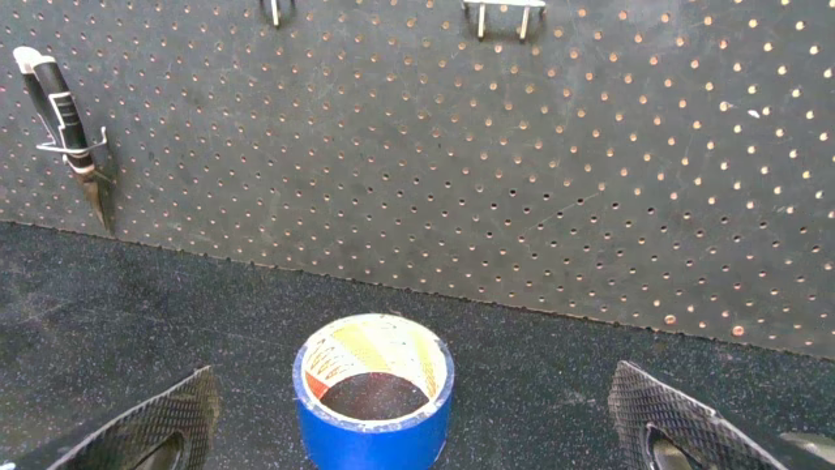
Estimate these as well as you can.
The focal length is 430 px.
<question>How far do the arm's fingertips sit from the tape roll at (375, 384)? Use centimeters.</question>
<answer>21.0</answer>
